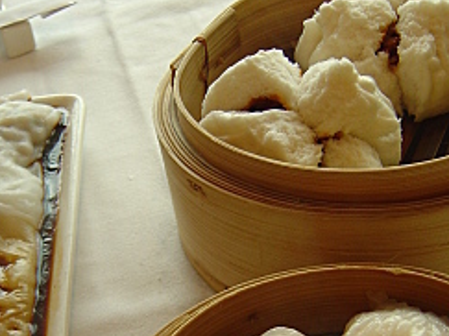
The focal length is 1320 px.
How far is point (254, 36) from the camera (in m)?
0.549
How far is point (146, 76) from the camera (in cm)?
65.1
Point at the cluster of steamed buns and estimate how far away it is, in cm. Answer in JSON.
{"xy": [355, 72], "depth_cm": 46.7}
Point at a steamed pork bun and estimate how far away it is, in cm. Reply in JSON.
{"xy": [303, 113], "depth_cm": 47.5}
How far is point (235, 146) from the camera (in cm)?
47.3
